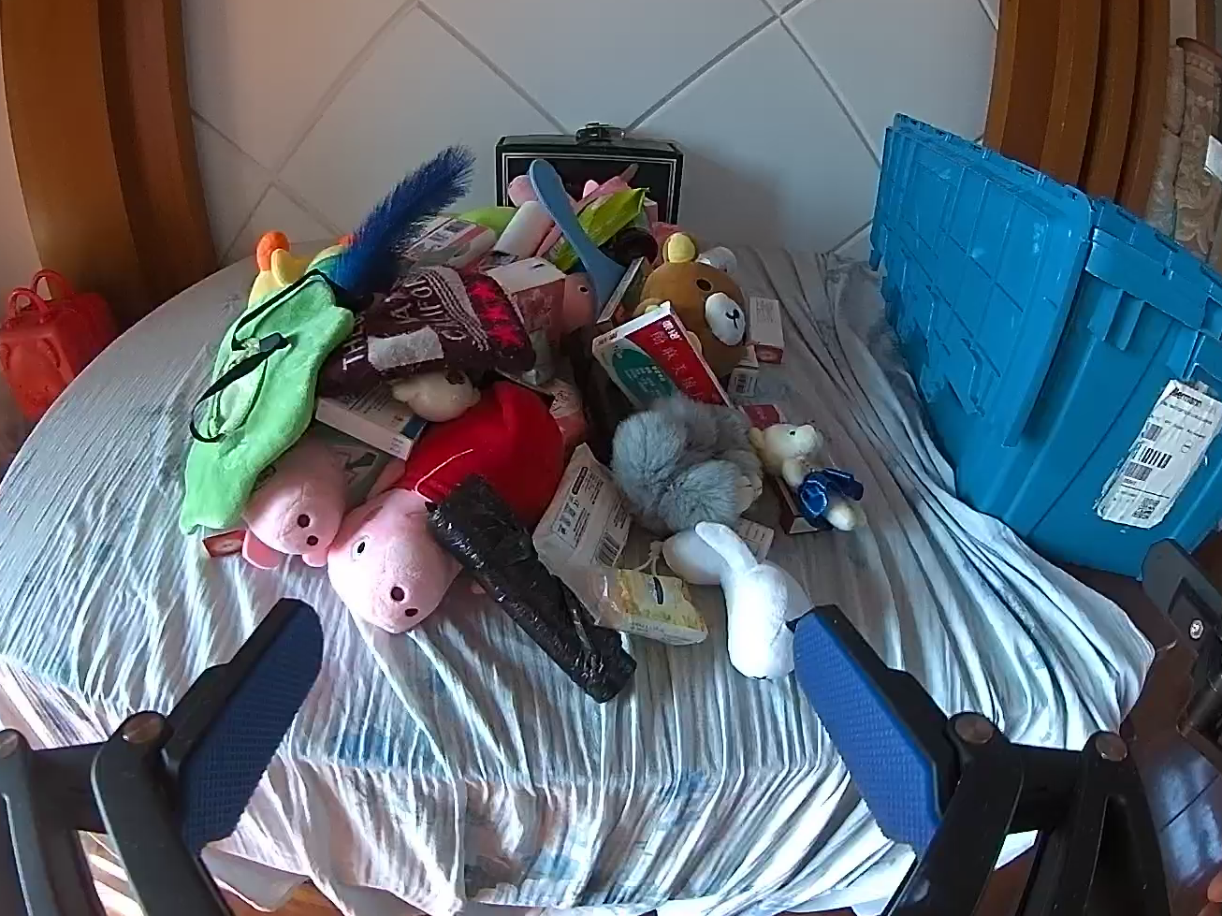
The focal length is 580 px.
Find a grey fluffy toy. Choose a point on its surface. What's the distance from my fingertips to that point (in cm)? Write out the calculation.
Where the fingertips would meet: pixel (549, 590), depth ≈ 13.1 cm
Grey fluffy toy: pixel (682, 464), depth ≈ 35.1 cm
Forward = object depth - fingertip depth = 35.1 - 13.1 = 22.0 cm
Right of the fingertips ≈ 8.2 cm
Down from the fingertips ≈ -2.0 cm
Straight-line distance = sqrt(forward^2 + right^2 + down^2) = sqrt(22.0^2 + 8.2^2 + (-2.0)^2) = 23.6 cm
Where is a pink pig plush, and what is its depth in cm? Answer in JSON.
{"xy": [392, 562], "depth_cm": 28.2}
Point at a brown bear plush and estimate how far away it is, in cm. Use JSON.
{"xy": [710, 305], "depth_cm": 42.8}
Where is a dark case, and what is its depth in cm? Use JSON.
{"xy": [593, 160], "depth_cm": 75.5}
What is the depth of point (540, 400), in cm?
35.8
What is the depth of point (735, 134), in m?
0.827
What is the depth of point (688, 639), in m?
0.293
